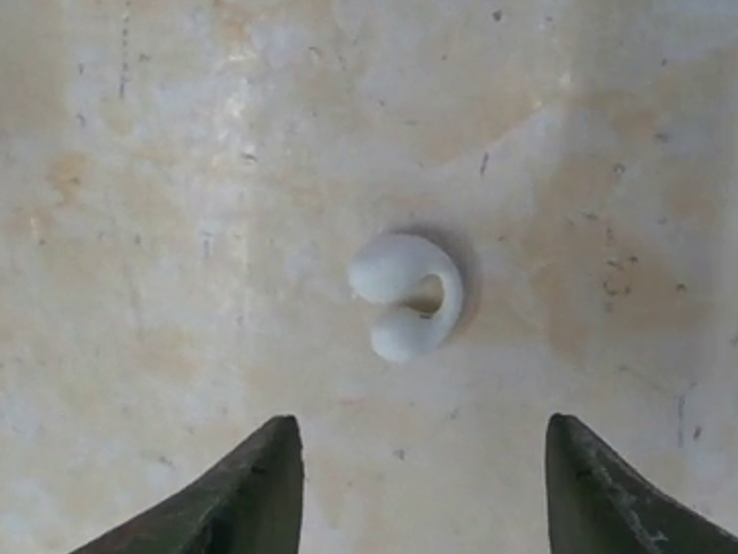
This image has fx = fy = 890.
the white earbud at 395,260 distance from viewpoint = 0.183 meters
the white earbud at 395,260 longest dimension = 0.026 meters
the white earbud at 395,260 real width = 0.018 meters
